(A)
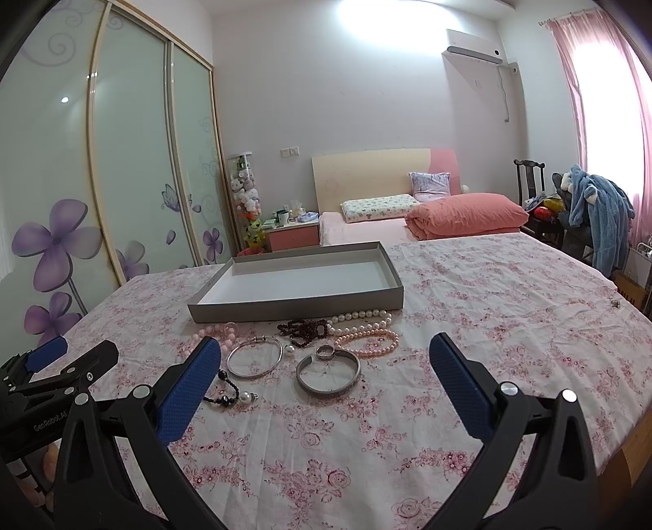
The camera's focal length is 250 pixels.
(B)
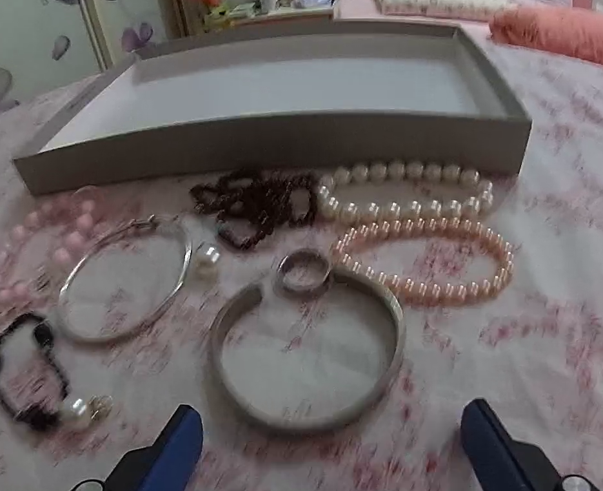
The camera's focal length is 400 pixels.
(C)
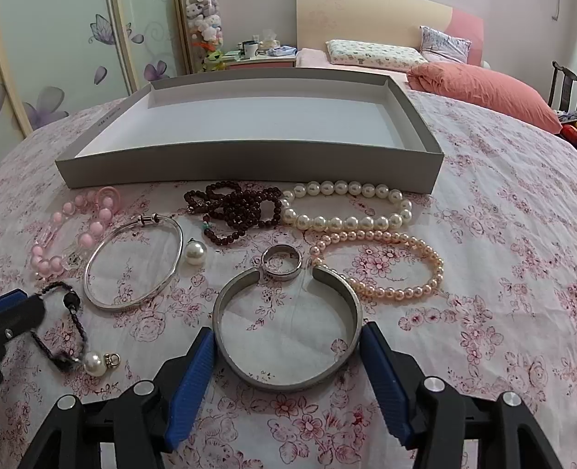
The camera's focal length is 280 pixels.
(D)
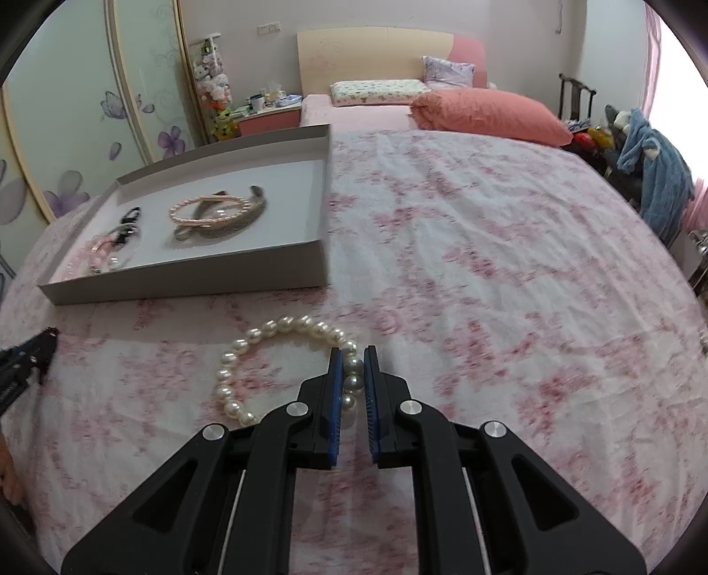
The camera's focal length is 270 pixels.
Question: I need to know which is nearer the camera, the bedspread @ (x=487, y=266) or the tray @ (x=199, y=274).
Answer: the tray

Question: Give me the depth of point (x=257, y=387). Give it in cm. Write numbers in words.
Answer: twelve centimetres

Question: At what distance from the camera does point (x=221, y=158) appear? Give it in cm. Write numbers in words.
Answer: twenty-seven centimetres

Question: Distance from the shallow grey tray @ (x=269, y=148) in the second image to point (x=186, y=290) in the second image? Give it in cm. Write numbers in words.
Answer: nine centimetres

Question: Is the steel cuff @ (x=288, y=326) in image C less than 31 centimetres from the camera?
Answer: yes

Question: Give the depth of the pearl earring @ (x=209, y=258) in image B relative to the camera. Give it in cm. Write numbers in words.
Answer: sixteen centimetres

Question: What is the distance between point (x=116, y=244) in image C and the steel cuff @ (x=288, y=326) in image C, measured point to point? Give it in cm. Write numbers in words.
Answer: thirteen centimetres

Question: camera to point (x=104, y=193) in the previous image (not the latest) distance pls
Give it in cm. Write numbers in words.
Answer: twenty centimetres

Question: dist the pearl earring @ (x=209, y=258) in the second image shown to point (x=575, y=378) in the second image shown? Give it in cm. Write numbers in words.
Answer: fifteen centimetres

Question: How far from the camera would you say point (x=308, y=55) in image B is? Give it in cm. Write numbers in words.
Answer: thirty-four centimetres

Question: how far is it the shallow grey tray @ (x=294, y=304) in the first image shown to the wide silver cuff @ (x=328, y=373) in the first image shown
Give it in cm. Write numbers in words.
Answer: twelve centimetres

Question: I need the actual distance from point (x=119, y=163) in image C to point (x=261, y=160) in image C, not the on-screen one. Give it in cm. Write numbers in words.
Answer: twelve centimetres

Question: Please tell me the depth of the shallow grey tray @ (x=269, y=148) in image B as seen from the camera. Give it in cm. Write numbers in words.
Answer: twenty centimetres

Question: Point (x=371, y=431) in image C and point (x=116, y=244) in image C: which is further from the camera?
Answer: point (x=116, y=244) in image C

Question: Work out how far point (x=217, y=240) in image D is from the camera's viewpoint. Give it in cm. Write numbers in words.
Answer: nineteen centimetres

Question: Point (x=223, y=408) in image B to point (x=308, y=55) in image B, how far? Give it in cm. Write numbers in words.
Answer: thirty-two centimetres

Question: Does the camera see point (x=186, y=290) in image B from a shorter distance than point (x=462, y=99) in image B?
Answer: yes

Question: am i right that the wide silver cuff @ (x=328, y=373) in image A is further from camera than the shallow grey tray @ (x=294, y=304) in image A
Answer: no

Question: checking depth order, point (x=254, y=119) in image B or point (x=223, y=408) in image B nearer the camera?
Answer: point (x=223, y=408) in image B

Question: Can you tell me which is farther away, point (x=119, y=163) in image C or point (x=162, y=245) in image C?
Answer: point (x=119, y=163) in image C

